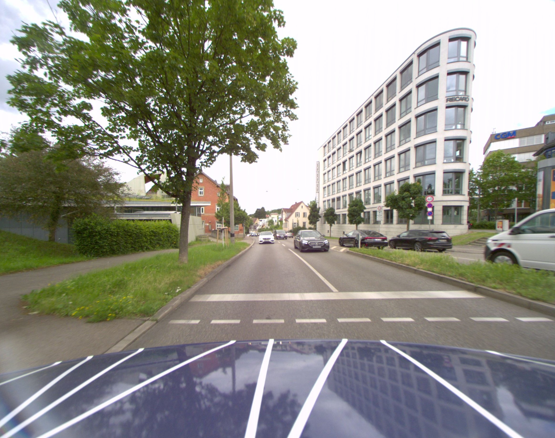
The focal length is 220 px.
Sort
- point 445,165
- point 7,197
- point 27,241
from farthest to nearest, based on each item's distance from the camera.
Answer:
point 445,165
point 27,241
point 7,197

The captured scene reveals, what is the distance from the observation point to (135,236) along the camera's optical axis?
12.7m

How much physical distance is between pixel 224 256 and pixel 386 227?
86.7ft

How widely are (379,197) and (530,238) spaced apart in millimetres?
34293

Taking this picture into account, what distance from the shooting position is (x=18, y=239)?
9.87 meters

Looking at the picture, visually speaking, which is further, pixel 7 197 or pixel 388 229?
pixel 388 229

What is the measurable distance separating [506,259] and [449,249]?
13.5 metres

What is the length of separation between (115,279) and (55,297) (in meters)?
1.58

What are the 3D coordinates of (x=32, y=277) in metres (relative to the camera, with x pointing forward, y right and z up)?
(6.48, -7.66, -1.84)

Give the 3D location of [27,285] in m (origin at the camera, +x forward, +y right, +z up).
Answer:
(5.70, -6.89, -1.84)

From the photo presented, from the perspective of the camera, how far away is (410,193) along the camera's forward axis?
75.6 ft

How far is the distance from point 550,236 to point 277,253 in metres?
14.0

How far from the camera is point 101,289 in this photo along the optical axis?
504 cm

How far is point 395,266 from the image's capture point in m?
8.12

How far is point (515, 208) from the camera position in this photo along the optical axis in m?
1.61

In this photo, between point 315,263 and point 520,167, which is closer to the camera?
point 520,167

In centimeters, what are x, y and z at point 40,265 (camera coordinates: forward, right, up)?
(775, -881, -175)

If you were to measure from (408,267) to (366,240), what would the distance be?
25.0ft

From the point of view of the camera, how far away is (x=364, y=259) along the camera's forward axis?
10540 millimetres

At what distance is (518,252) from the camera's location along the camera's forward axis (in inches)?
62.7

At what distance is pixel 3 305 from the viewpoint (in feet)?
14.0

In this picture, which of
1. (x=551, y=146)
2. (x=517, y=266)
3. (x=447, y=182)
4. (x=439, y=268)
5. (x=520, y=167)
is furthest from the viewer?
(x=551, y=146)

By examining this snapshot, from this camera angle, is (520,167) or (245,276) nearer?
(520,167)
